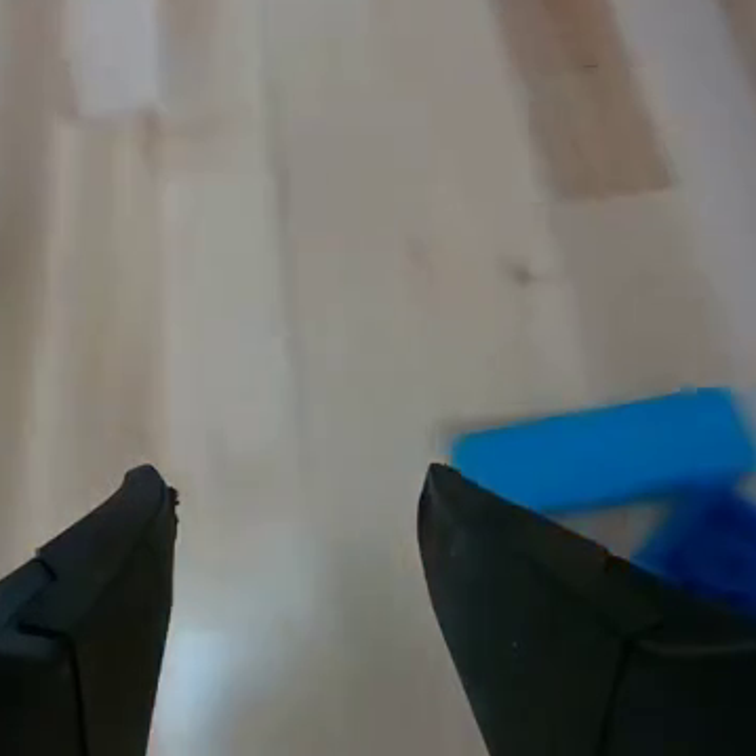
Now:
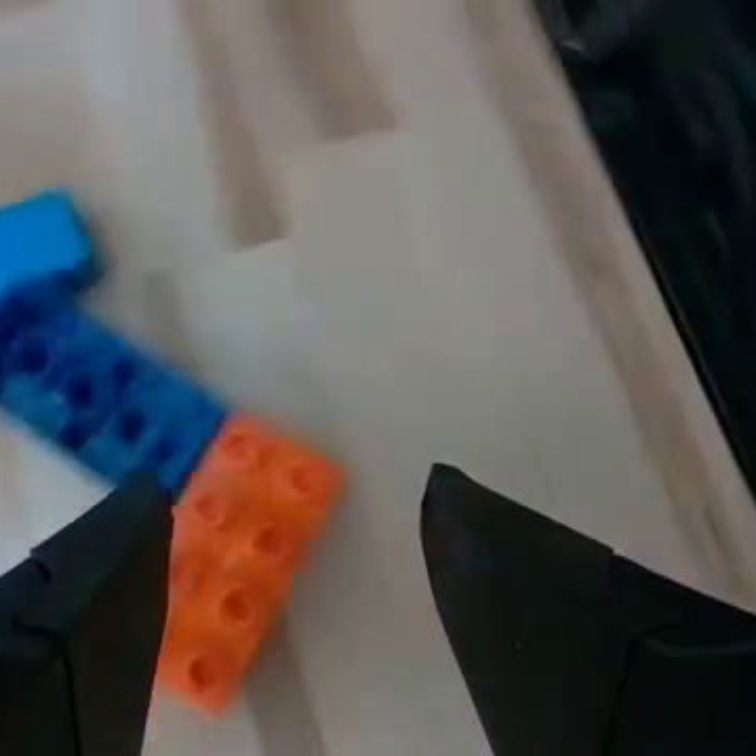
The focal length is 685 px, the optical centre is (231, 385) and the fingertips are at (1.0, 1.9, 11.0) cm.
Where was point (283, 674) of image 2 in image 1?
out of view
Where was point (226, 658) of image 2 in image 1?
out of view
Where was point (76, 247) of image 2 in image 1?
[751, 452]
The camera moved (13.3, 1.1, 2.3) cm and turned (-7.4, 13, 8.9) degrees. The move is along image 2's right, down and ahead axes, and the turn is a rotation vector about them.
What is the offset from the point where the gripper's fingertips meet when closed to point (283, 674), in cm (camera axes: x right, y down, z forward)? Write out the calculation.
Same point in image 1: out of view, so can't triangulate
Depth by eye ≈ 16.9 cm
Right of the camera = (x − centre x) × depth / focal length = (283 − 231) × 16.9 / 685 = 1.3 cm
Down from the camera = (y − centre y) × depth / focal length = (674 − 385) × 16.9 / 685 = 7.1 cm
Offset = (right, down, depth) − fingertips = (1.3, 7.1, 16.9) − (1.0, 1.9, 11.0) = (0.3, 5.2, 5.9) cm
Would closing now pinch that exact spot? no
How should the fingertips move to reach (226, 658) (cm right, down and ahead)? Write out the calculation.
Same point in image 1: out of view, so can't triangulate
Depth by eye ≈ 15.1 cm
Right of the camera = (x − centre x) × depth / focal length = (226 − 231) × 15.1 / 685 = -0.1 cm
Down from the camera = (y − centre y) × depth / focal length = (658 − 385) × 15.1 / 685 = 6.0 cm
Offset = (right, down, depth) − fingertips = (-0.1, 6.0, 15.1) − (1.0, 1.9, 11.0) = (-1.1, 4.1, 4.1) cm
Would closing now pinch that exact spot? no
